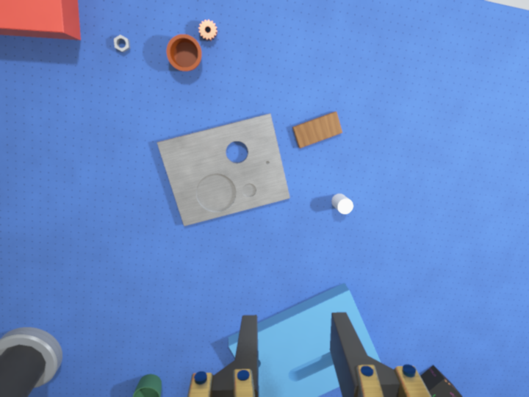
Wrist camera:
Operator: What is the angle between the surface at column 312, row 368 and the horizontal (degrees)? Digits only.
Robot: 89
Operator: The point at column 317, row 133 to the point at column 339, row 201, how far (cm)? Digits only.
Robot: 10
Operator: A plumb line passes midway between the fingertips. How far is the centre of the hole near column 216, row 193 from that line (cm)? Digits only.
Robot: 5
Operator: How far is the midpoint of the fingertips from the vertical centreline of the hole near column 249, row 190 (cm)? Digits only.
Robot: 1
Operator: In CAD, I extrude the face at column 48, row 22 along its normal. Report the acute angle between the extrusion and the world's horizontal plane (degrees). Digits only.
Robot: 90
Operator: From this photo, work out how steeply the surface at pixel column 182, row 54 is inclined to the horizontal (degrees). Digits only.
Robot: 0
